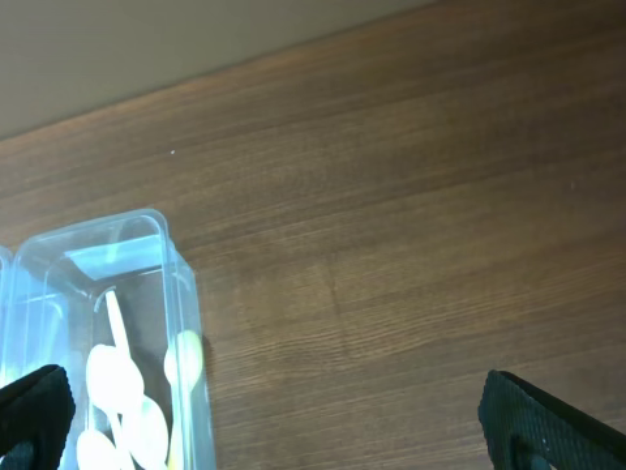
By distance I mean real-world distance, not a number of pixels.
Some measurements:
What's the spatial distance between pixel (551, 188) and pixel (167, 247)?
It comes to 36.0 centimetres.
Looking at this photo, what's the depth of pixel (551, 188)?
Depth: 42.5 centimetres.
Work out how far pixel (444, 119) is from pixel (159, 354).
37.8 centimetres
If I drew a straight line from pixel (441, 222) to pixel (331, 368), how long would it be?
Looks like 17.4 centimetres.
